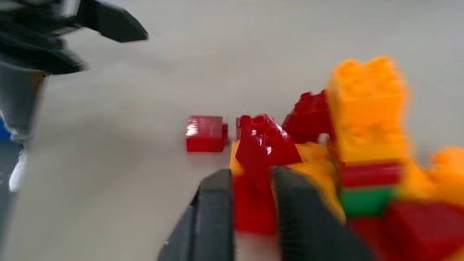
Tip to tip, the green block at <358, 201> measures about 2.4 cm.
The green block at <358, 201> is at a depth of 16.7 cm.
